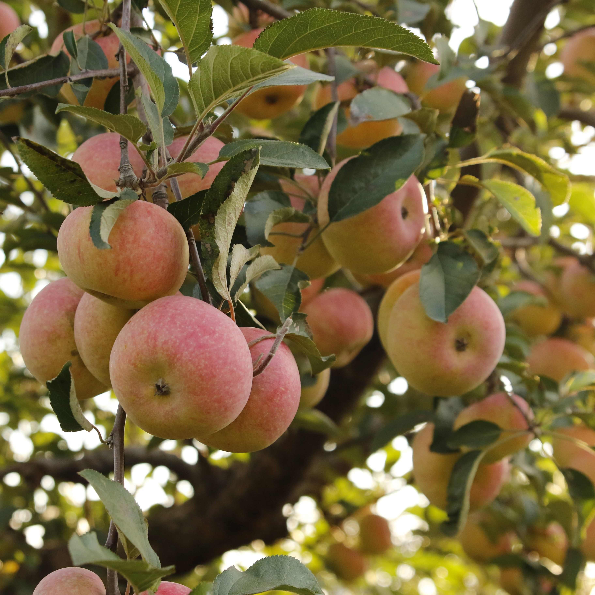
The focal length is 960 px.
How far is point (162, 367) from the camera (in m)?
0.490
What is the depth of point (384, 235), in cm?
71.1
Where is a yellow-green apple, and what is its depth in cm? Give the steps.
Location: (181, 369)
Endpoints: (132, 317), (231, 421)
Size in the image = √((231 − 132)² + (421 − 317)²) = 144 px
Real size ≈ 7.4 cm
Distance from the camera = focal length × real size / size in the image = 960 × 7.4 / 144 = 49.3 cm
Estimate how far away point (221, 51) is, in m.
0.493
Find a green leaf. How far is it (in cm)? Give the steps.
Location: (338, 35)
Endpoints: (261, 33), (429, 46)
Size in the image = √((429 − 261)² + (46 − 33)²) = 169 px
Real size ≈ 9.3 cm
Distance from the camera = focal length × real size / size in the image = 960 × 9.3 / 169 = 52.8 cm
